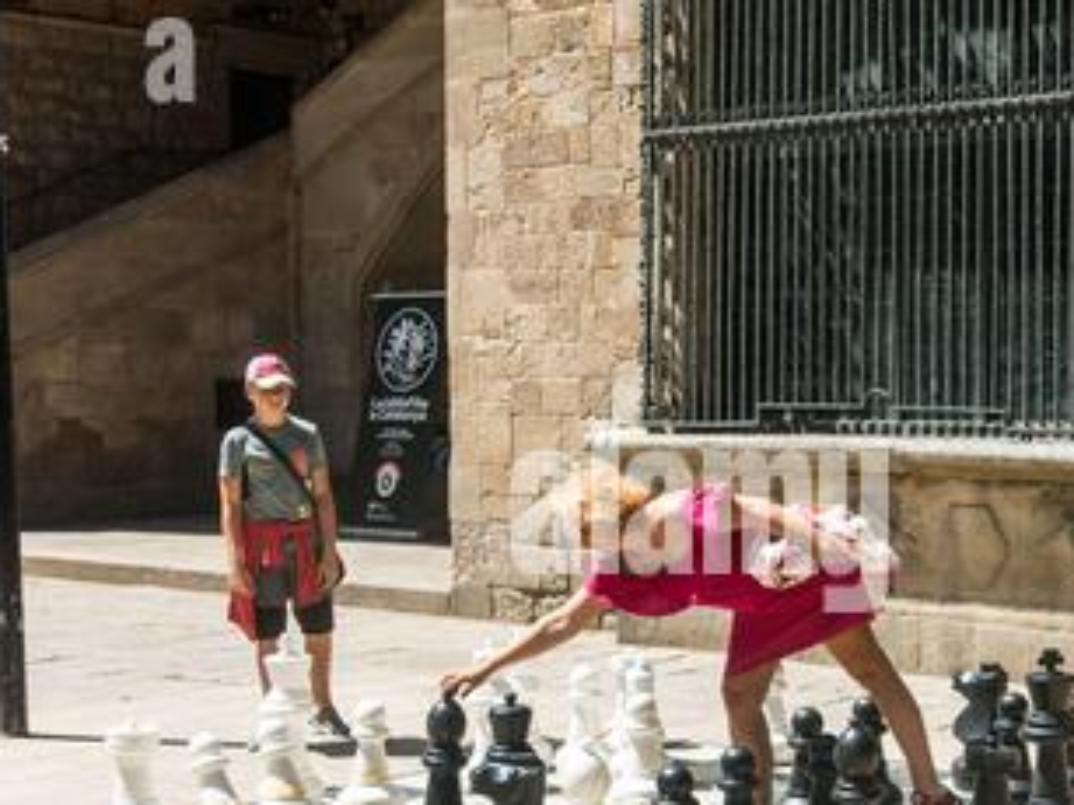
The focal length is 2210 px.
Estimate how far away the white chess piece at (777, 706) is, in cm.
857.8
